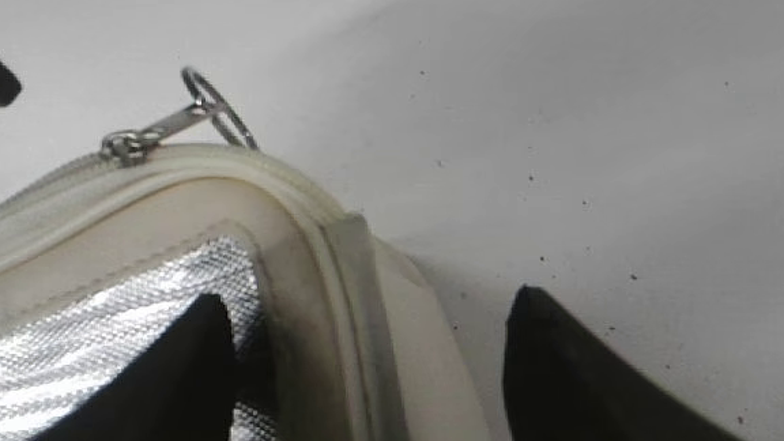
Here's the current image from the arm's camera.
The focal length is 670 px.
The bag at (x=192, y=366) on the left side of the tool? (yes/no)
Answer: Yes.
